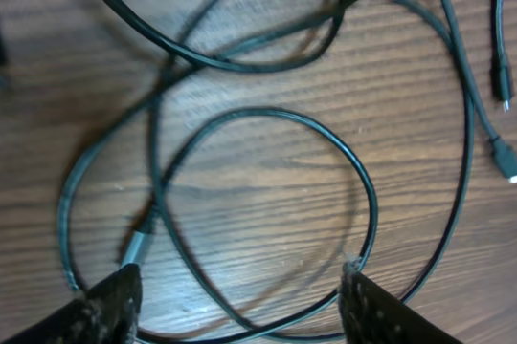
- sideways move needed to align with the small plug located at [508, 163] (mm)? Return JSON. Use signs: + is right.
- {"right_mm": 190}
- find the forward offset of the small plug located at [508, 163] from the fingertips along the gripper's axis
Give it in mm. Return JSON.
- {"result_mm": 131}
